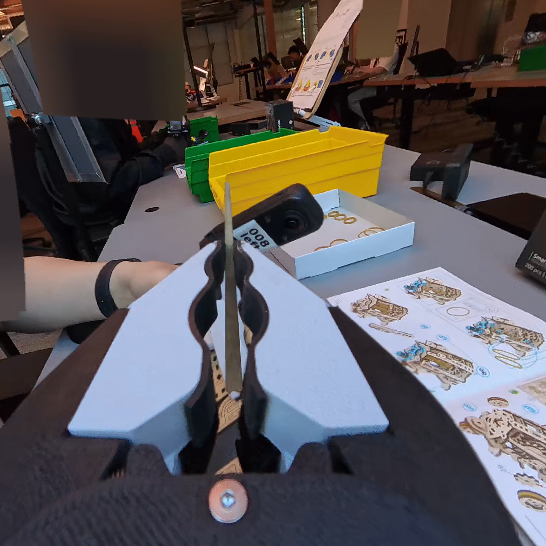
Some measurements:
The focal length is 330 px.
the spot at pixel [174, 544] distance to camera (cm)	4.4
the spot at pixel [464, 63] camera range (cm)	243.8
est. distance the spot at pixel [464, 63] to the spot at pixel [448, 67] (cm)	36.1
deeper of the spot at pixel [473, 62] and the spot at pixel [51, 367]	spot at pixel [473, 62]
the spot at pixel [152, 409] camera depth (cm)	6.5
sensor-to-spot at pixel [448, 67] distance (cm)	219.9
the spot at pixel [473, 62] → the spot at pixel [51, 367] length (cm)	301.3
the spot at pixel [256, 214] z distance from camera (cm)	29.4
